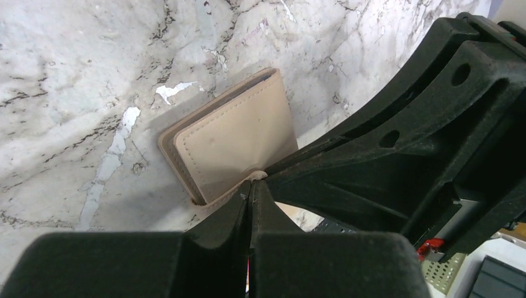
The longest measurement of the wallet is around 7cm.
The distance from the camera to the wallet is 14cm.
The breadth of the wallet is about 5cm.
